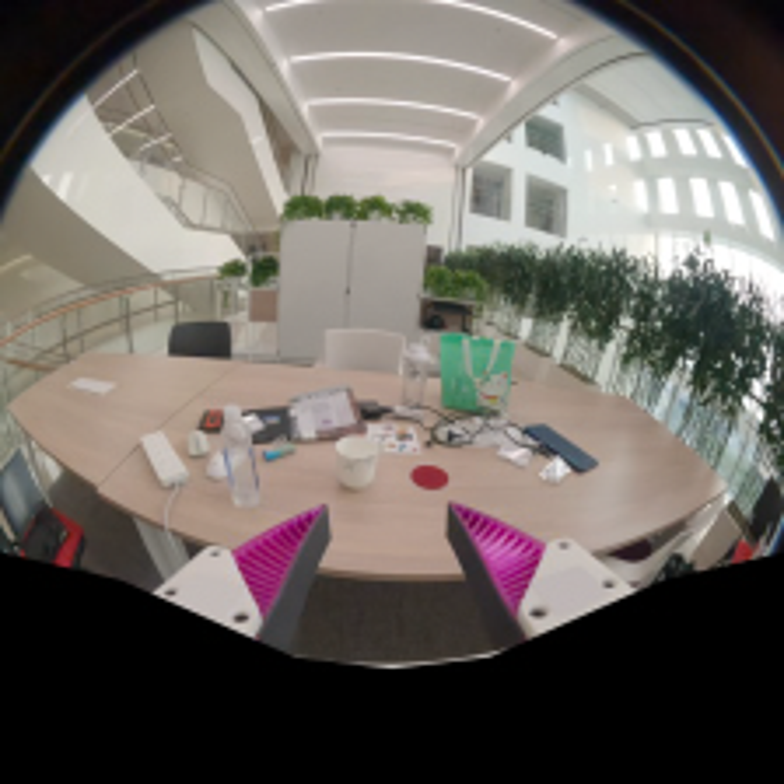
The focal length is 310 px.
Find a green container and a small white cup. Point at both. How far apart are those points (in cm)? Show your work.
Green container: at (474, 372), depth: about 103.3 cm
Small white cup: at (358, 456), depth: about 65.8 cm
Difference across the image: about 41.0 cm
Depth difference = 103.3 - 65.8 = 37.5 cm
Straight-line distance = sqrt(difference across the image^2 + depth difference^2) = sqrt(41.0^2 + 37.5^2) = 55.6 cm
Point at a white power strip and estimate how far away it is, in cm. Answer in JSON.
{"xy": [162, 456], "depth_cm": 56.9}
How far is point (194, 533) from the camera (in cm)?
42.7
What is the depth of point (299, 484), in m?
0.627
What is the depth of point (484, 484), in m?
0.689
